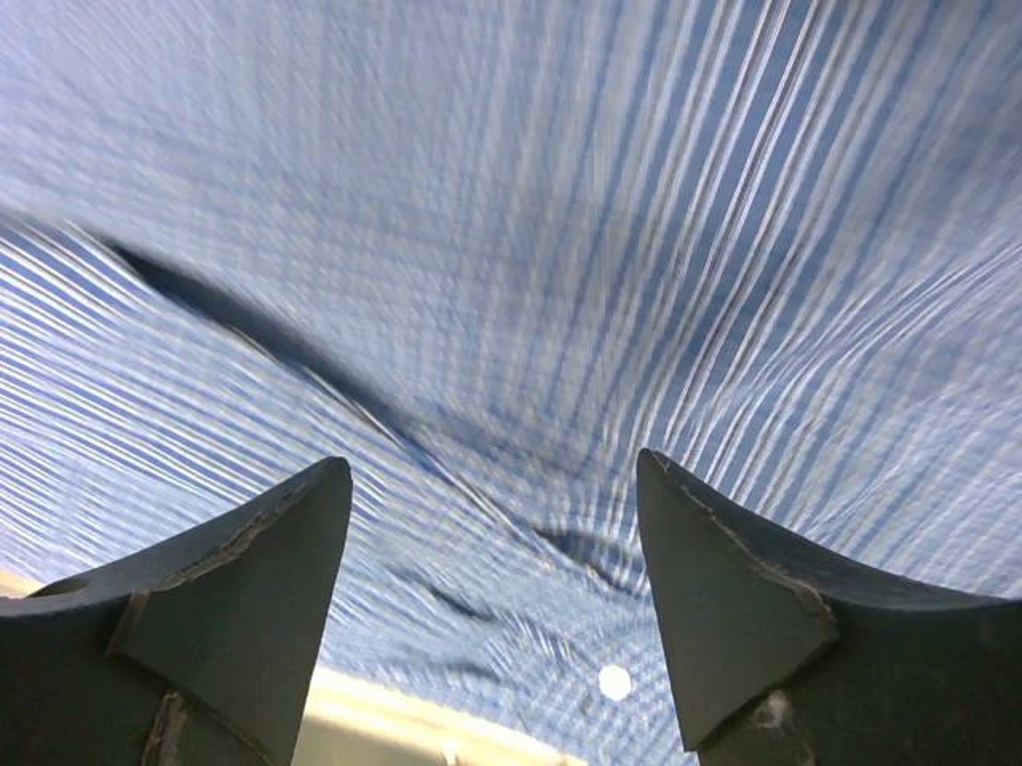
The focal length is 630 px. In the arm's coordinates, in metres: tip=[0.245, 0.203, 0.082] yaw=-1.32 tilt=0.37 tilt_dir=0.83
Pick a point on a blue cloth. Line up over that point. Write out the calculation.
Blue cloth: pixel (551, 238)
Spot straight below the gripper: (534, 355)
Error right in the picture ≈ 0.006 m
Error up in the picture ≈ 0.039 m
Picture right, in the arm's axes = (cos(yaw), sin(yaw)) = (cos(-1.32), sin(-1.32)) = (0.248, -0.969)
Picture up, in the arm's axes = (-sin(yaw), cos(yaw)) = (0.969, 0.248)
Move = error right * picture right + error up * picture up = 0.006 * (0.248, -0.969) + 0.039 * (0.969, 0.248) = (0.039, 0.004) m
Goal = tip + move = (0.245, 0.203) + (0.039, 0.004) = (0.284, 0.207) m
Distance to move = sqrt(0.039^2 + 0.004^2) = 0.039 m
Lined up to begin with (within 0.02 m)? 0.039 >= 0.02, so no
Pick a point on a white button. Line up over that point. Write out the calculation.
White button: pixel (615, 682)
Spot straight below the gripper: (534, 355)
Error right in the picture ≈ 0.037 m
Error up in the picture ≈ -0.175 m
Picture right, in the arm's axes = (cos(yaw), sin(yaw)) = (cos(-1.32), sin(-1.32)) = (0.248, -0.969)
Picture up, in the arm's axes = (-sin(yaw), cos(yaw)) = (0.969, 0.248)
Move = error right * picture right + error up * picture up = 0.037 * (0.248, -0.969) + (-0.175) * (0.969, 0.248) = (-0.160, -0.079) m
Goal = tip + move = (0.245, 0.203) + (-0.160, -0.079) = (0.085, 0.124) m
Distance to move = sqrt((-0.160)^2 + (-0.079)^2) = 0.178 m
Lined up to begin with (within 0.02 m)? 0.178 >= 0.02, so no
